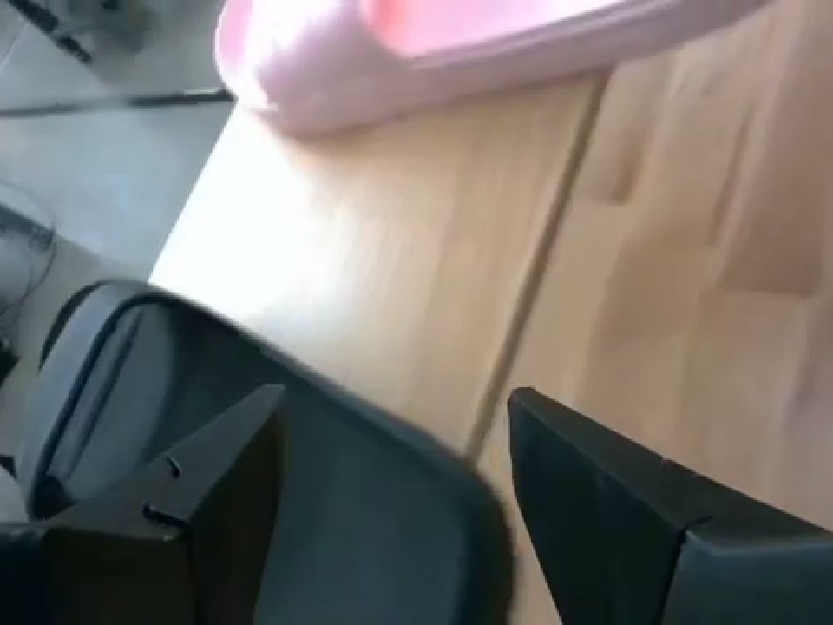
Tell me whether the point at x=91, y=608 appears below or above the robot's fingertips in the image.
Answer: below
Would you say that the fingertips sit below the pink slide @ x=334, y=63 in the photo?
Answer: yes
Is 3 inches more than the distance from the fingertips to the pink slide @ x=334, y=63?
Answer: no
